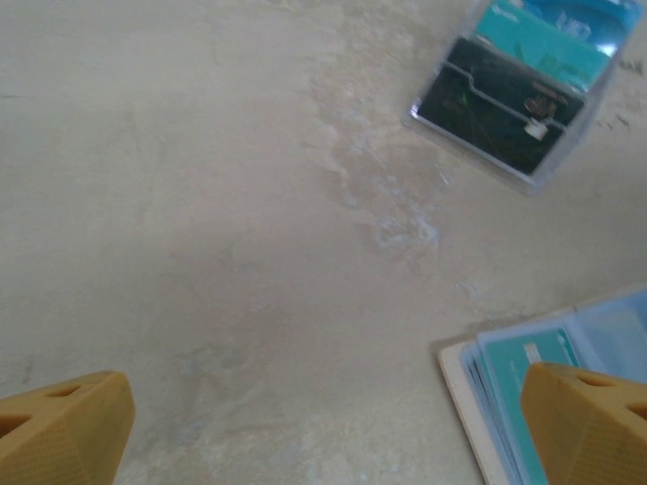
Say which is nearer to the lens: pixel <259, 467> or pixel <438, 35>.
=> pixel <259, 467>
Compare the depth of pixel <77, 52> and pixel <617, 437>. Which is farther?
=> pixel <77, 52>
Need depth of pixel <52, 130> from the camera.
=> about 9.3 inches
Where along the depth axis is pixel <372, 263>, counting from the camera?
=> about 9.2 inches
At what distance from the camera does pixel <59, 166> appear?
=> about 8.9 inches
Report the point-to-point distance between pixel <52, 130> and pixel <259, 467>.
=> about 8.8 inches
